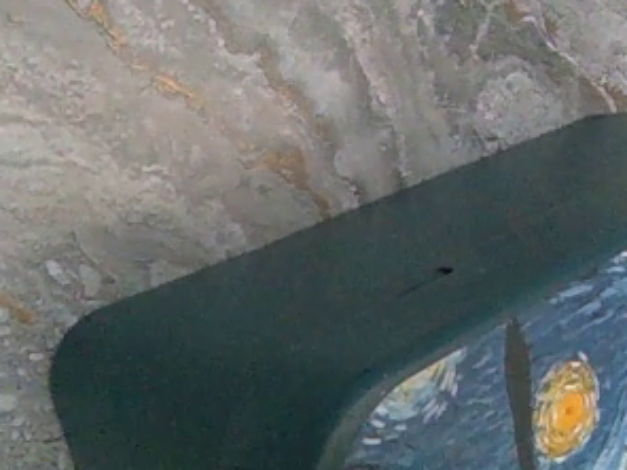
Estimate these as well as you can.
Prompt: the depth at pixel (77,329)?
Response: 13.6 cm

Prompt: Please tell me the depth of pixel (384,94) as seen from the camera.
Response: 18.0 cm

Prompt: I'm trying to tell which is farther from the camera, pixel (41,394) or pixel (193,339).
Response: Pixel (41,394)

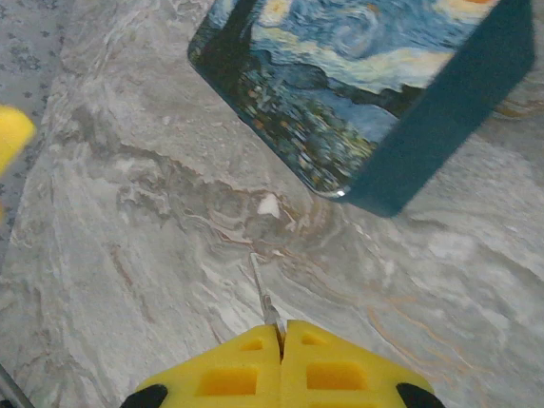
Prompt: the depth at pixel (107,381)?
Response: 37.3 cm

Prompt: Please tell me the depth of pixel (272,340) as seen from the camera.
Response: 8.1 cm

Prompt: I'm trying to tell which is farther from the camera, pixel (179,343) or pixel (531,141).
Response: Pixel (179,343)

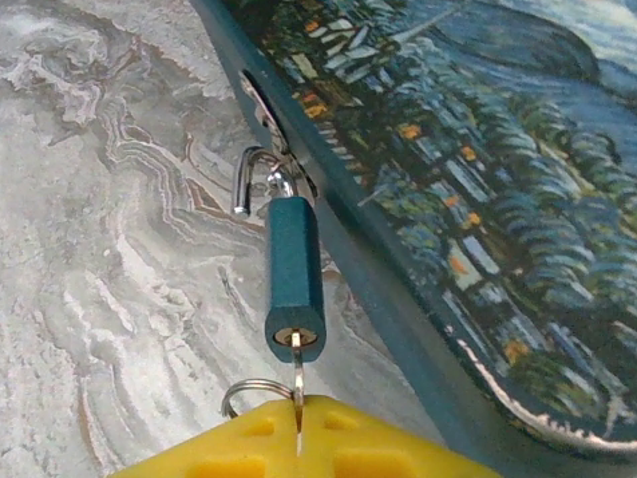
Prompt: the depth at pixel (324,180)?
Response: 10.3 cm

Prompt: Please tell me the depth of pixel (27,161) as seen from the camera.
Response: 21.6 cm

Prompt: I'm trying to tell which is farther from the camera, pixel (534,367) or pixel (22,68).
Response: Pixel (22,68)

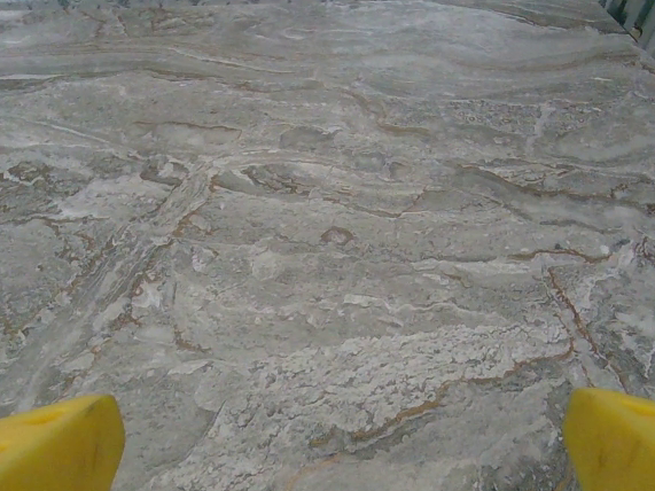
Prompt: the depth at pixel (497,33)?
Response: 32.4 cm

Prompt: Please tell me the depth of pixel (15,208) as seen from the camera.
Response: 22.9 cm

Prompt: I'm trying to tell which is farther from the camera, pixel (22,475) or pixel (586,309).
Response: Pixel (586,309)

